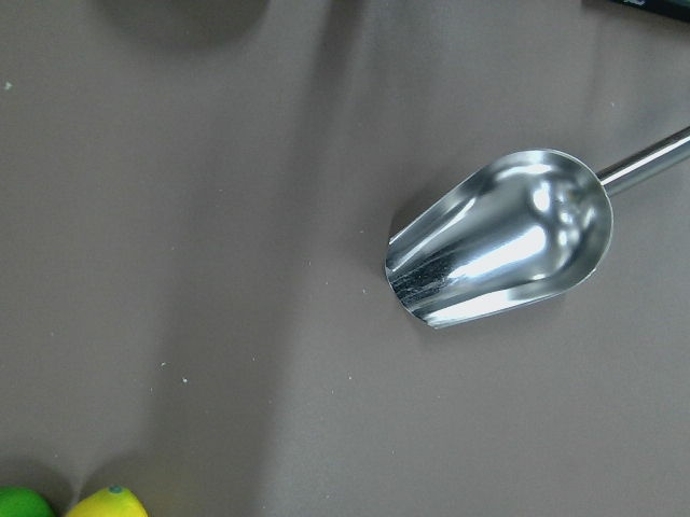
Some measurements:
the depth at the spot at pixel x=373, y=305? 35.7 centimetres.
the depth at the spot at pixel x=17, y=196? 35.6 centimetres.
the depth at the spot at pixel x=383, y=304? 35.7 centimetres.
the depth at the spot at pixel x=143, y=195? 35.6 centimetres.
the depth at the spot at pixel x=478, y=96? 35.6 centimetres.
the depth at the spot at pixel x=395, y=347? 35.8 centimetres.
